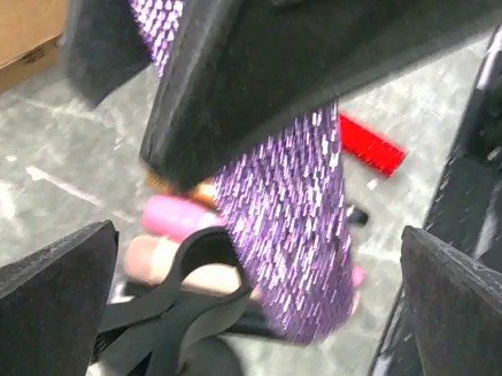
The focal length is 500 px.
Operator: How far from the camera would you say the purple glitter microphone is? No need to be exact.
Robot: 5 inches
